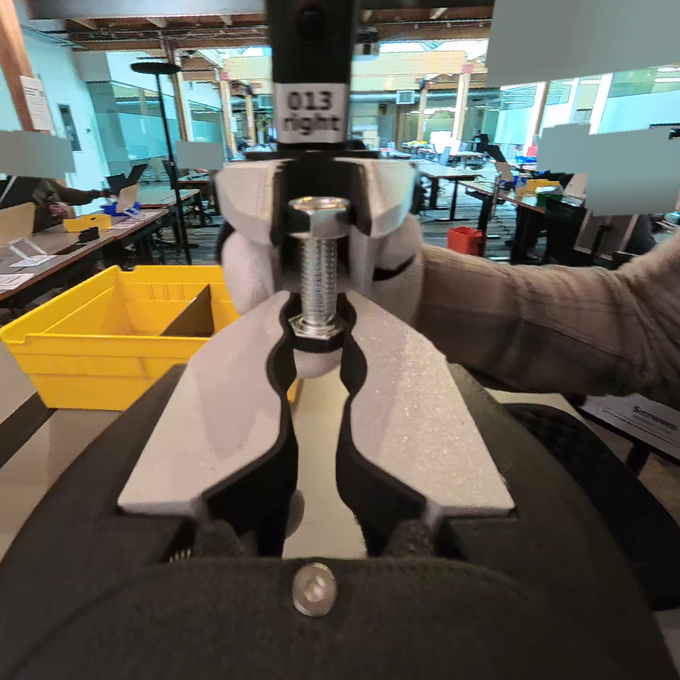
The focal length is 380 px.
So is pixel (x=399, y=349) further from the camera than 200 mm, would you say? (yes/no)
No
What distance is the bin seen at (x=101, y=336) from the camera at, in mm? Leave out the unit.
342
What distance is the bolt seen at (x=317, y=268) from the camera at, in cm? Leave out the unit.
9.7
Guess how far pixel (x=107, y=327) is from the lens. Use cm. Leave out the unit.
50.7
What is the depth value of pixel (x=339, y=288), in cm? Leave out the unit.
15.7
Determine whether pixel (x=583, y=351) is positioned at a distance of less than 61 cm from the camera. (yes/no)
Yes
